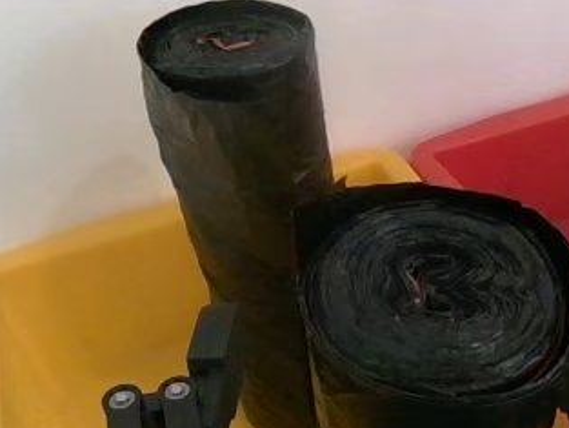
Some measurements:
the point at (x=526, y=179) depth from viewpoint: 13 inches.
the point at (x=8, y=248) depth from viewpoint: 11 inches.
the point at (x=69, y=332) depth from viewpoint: 11 inches.
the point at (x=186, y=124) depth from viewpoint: 7 inches.
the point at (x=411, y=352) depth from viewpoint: 4 inches.
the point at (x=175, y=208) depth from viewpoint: 11 inches.
